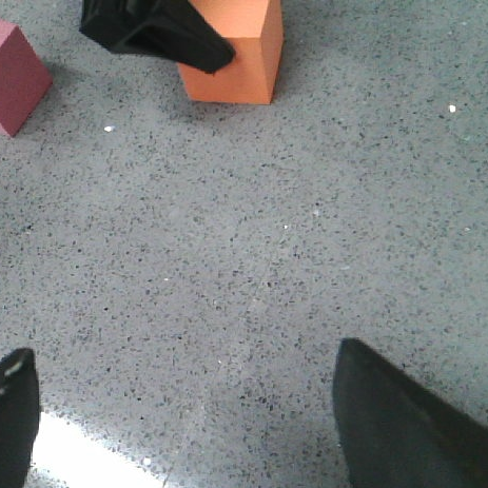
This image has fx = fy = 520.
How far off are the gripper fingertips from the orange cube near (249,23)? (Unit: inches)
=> 10.4 inches
